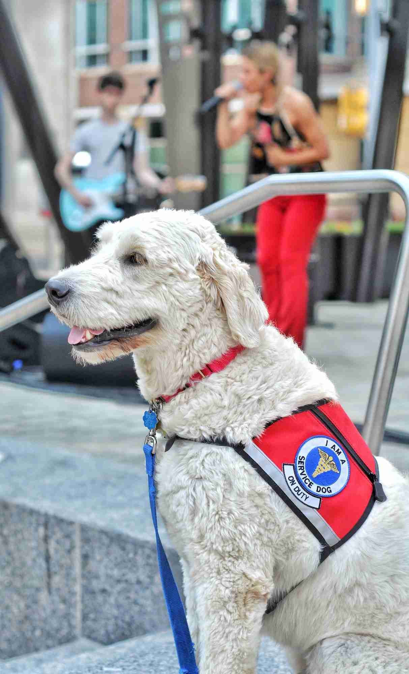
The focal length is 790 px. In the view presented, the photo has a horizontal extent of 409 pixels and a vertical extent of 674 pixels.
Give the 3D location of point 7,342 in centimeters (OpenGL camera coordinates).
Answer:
(-164, -5, -659)

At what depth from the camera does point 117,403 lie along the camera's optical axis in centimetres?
529

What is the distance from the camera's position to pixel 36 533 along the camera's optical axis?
118 inches

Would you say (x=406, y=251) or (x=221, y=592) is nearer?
(x=221, y=592)

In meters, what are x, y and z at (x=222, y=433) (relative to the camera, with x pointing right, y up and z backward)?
(0.04, -0.21, -1.73)

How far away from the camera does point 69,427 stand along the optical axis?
4820mm

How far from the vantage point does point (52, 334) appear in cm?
566

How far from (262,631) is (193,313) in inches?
29.6

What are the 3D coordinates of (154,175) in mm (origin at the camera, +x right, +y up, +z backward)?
(-491, 1596, -7781)

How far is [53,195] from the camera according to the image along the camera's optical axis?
8234 mm

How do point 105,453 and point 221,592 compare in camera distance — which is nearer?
point 221,592

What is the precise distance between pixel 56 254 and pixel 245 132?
16021mm

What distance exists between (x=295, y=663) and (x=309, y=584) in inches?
11.7

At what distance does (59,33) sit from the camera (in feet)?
81.5

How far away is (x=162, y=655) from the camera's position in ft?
7.72

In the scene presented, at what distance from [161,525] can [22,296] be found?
14.3 ft

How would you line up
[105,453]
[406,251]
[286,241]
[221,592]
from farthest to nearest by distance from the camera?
[286,241] > [105,453] > [406,251] > [221,592]

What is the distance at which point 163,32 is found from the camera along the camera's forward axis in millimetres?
11258

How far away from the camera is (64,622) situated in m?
2.95

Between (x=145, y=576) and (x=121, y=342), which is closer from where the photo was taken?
(x=121, y=342)

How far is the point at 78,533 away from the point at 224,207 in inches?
50.7

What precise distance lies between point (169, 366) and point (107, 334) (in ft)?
0.52

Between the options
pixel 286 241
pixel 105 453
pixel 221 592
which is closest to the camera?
pixel 221 592
